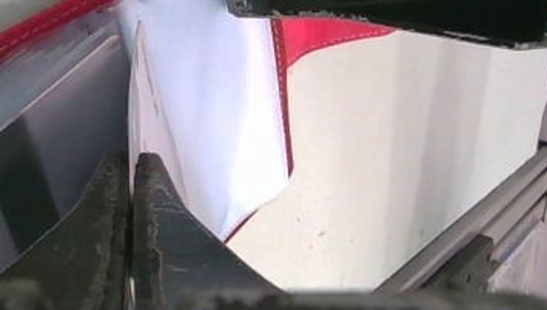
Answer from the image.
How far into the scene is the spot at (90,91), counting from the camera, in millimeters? 138
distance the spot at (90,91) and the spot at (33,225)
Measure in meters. 0.031
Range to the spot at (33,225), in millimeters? 128
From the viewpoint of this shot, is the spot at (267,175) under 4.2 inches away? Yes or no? no
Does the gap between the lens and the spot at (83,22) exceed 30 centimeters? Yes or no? no
